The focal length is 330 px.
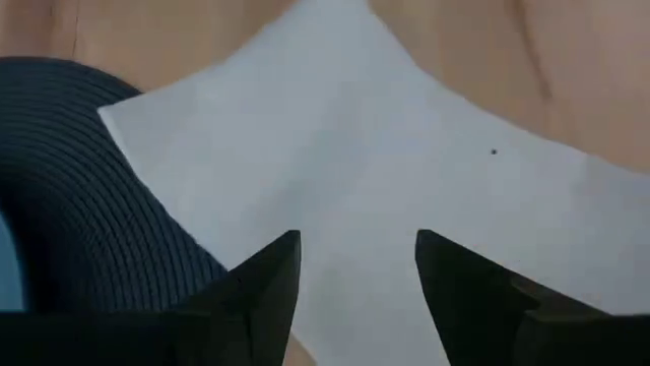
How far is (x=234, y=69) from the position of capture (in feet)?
0.641

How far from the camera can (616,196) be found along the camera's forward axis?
148mm

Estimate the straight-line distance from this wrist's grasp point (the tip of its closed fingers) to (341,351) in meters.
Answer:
0.070

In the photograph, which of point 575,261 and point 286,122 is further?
point 286,122

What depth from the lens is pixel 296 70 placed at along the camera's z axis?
0.618ft

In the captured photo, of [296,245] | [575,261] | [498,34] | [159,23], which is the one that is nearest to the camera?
[296,245]

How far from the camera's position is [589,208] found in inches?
5.82

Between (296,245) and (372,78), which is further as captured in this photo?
(372,78)

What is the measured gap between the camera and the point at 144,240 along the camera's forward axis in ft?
0.571

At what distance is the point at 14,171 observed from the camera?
198 mm

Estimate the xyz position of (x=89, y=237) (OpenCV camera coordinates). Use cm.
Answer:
(-13.0, 2.9, 18.0)

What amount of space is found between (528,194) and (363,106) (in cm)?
9.1

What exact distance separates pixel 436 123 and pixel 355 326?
10.7 centimetres

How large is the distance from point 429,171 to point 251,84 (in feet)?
0.364

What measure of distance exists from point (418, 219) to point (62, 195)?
20.0 centimetres

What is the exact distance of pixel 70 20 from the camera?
22.6cm

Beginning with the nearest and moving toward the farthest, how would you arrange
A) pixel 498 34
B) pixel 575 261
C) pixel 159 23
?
pixel 575 261, pixel 498 34, pixel 159 23

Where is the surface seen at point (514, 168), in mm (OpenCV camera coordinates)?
(91, -8, 157)

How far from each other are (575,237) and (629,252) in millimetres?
21

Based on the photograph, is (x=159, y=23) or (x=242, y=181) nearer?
(x=242, y=181)

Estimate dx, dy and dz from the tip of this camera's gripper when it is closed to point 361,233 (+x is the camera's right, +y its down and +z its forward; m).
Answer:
(0.007, 0.005, 0.051)

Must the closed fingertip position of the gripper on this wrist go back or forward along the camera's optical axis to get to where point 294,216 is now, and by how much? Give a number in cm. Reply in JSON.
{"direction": "forward", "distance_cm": 5.9}

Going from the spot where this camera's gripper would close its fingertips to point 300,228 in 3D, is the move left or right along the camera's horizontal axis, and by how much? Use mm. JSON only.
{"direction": "left", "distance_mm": 23}

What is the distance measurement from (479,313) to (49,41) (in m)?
0.298

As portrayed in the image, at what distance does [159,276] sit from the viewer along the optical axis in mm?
168

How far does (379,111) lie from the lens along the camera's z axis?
17.5 centimetres

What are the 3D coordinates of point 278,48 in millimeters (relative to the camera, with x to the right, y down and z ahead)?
(-27, -80, 194)
